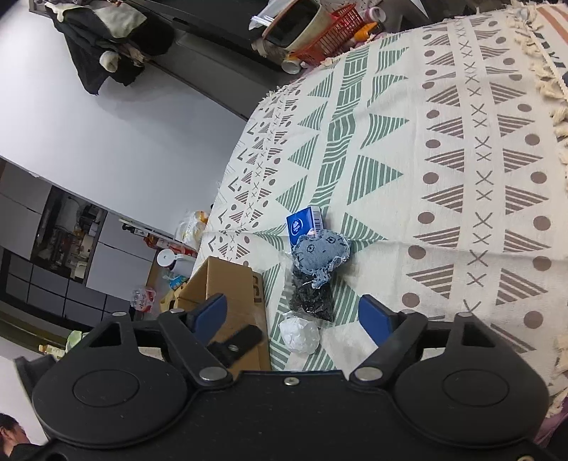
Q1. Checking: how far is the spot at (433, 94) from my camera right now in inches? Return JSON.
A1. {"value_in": 10.6}

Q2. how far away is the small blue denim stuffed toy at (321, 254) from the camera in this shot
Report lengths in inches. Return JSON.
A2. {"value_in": 11.0}

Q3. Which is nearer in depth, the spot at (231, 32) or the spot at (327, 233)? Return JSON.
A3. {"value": "spot at (327, 233)"}

